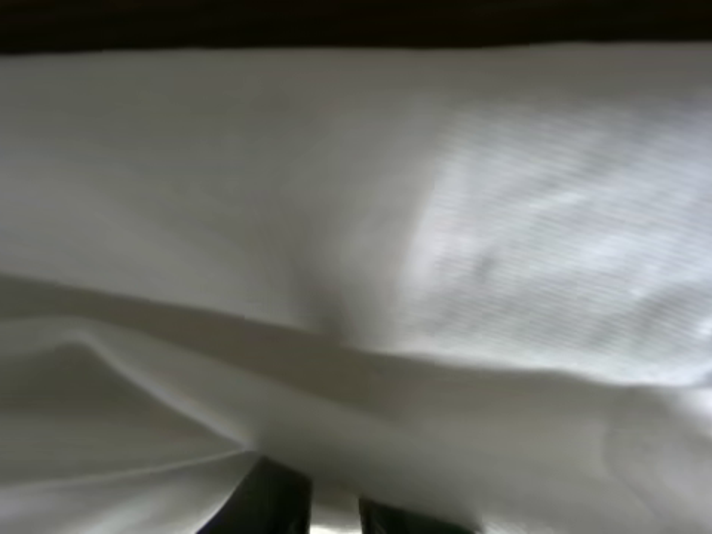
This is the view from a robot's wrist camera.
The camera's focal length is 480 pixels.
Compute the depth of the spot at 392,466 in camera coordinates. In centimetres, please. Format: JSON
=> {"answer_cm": 7.5}
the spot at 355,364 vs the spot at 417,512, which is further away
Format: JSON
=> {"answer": "spot at 355,364"}
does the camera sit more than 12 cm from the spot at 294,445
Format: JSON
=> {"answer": false}
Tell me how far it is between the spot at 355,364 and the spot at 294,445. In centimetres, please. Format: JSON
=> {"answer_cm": 1.8}
